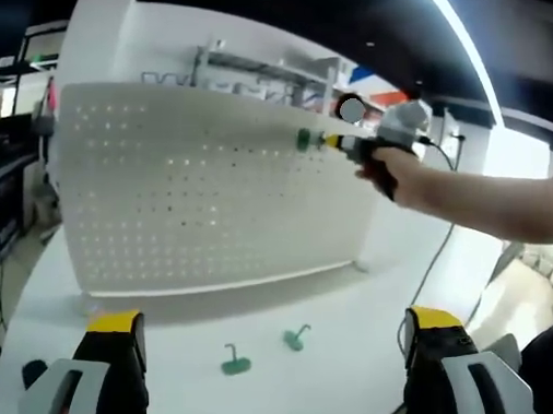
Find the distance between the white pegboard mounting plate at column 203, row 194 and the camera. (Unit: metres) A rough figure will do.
0.37 m
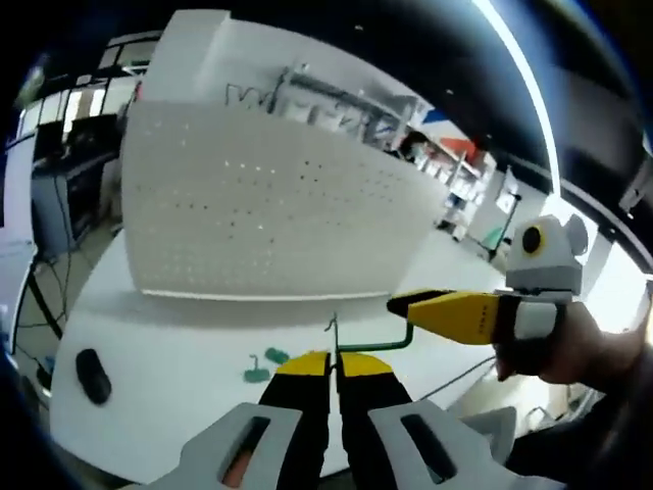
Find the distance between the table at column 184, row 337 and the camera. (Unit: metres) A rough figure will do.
0.30 m
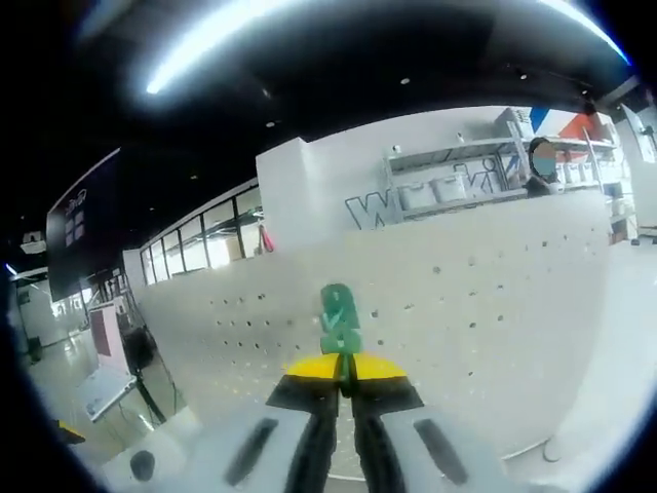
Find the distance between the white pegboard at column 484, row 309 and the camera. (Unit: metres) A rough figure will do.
0.14 m
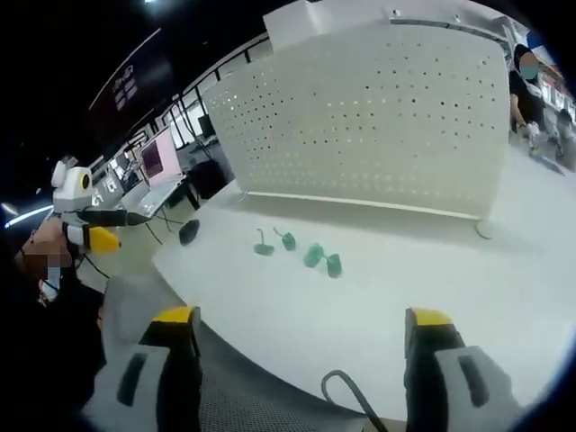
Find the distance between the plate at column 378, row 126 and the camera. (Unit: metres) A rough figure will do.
0.29 m
